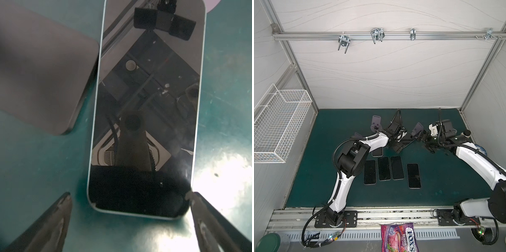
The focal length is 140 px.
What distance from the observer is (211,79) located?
103 millimetres

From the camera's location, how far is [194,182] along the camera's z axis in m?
0.103

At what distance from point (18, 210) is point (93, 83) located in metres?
0.105

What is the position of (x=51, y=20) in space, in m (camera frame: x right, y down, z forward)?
(-0.058, -0.077, 0.109)

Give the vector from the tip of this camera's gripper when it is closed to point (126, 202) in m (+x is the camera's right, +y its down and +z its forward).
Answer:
(-0.002, 0.002, 0.004)

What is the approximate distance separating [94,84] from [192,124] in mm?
77

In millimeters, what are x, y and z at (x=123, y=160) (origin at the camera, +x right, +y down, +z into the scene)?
(-2, 23, 99)

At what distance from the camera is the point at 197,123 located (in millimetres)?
102

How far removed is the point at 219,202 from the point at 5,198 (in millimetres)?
158

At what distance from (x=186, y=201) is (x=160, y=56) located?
3.83 inches

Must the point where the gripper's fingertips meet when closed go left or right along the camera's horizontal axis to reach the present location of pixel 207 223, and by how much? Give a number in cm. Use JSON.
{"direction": "right", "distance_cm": 4.2}

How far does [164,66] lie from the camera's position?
0.326 feet

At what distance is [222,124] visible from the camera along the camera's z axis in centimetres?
10.2

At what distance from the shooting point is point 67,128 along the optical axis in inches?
4.03

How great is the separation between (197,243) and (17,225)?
13.1 cm

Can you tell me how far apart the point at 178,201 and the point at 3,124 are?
13.9 cm

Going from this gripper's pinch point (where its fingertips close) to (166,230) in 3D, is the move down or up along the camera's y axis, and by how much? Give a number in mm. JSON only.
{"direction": "down", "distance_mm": 23}

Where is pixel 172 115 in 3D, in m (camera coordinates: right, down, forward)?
(0.033, -0.007, 0.099)

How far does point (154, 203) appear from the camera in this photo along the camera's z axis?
99 millimetres

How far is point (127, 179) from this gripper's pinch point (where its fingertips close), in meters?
0.014

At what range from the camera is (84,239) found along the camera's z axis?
10.7cm

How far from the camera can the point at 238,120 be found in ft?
0.333
